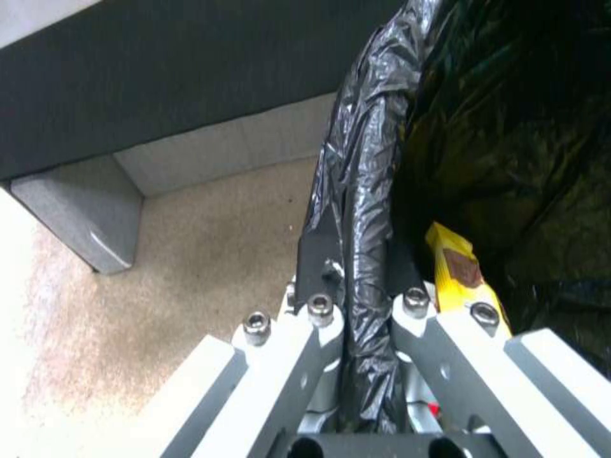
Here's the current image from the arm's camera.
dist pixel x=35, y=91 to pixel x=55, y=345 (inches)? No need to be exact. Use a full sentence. The distance separating pixel x=35, y=91 and pixel x=55, y=345 is roughly 14in.
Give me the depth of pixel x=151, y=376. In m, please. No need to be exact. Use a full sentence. Pixel x=151, y=376 appears at a camera distance of 0.46m.
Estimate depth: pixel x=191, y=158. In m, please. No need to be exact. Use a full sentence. The range from the camera to pixel x=191, y=158 is 0.55m.
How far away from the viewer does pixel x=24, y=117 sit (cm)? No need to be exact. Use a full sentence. Looking through the camera, pixel x=24, y=117 is about 31cm away.
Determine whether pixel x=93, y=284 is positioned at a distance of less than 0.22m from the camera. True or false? false
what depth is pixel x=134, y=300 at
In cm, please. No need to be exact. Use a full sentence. In camera coordinates, pixel x=134, y=300 has a depth of 52cm.
